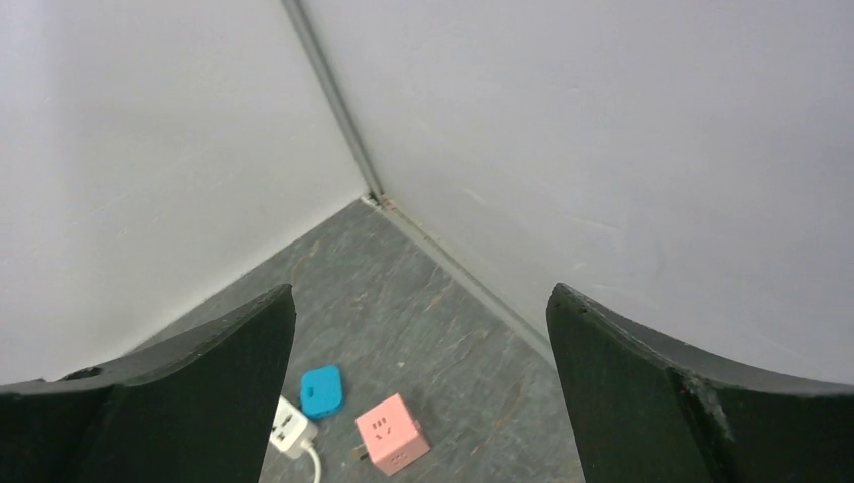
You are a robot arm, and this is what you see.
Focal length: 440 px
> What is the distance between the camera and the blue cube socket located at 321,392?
about 23.3 inches
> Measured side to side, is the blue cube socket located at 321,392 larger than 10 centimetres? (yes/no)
no
